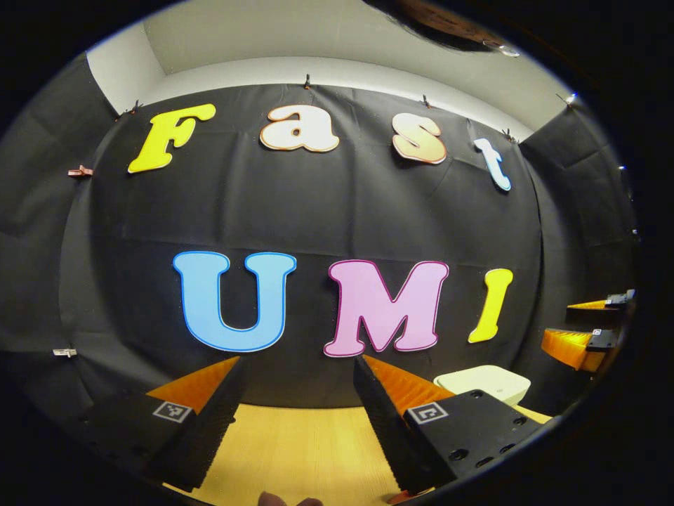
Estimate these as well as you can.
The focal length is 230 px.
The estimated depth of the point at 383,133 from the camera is 636 mm.
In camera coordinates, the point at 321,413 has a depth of 589 mm.
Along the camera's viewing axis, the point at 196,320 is 476 mm out.
